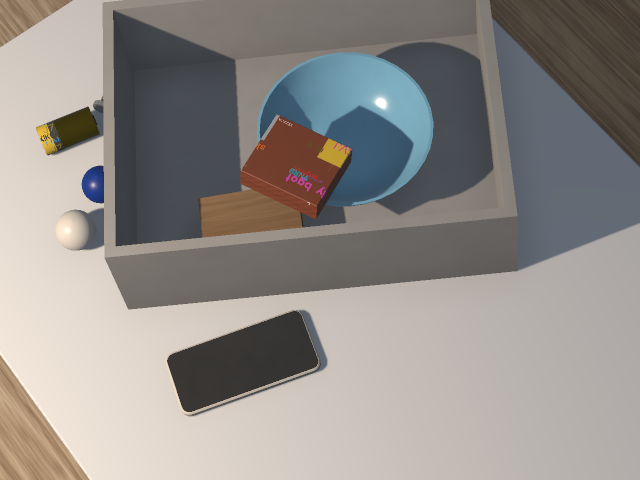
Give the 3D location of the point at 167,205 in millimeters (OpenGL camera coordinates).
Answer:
(-161, 36, -1857)

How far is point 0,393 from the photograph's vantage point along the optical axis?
2510 millimetres

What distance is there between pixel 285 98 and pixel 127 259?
0.259 metres

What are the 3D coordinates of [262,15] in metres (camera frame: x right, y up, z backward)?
(-0.061, 0.237, -1.861)

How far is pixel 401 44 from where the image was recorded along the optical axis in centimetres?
192.1

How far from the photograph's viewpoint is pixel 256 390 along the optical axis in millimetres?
1747

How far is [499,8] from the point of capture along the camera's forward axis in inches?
94.92

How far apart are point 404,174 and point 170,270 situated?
0.854 ft

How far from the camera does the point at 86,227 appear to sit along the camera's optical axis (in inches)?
71.53

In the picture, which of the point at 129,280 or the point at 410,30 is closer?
the point at 129,280

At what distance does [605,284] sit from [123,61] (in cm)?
55.7

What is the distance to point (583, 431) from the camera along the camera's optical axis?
1702mm

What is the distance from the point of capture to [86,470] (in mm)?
1733

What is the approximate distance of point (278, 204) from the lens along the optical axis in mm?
1799

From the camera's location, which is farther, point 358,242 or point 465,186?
point 465,186

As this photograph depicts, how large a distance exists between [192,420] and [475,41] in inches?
20.50
